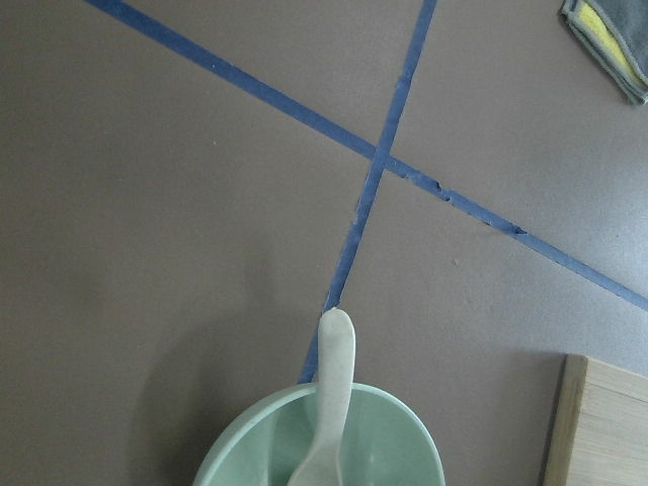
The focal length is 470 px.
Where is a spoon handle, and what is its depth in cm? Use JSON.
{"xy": [336, 334], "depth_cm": 23.5}
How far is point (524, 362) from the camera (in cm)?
35.5
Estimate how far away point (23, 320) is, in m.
0.219
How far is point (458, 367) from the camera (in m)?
0.328
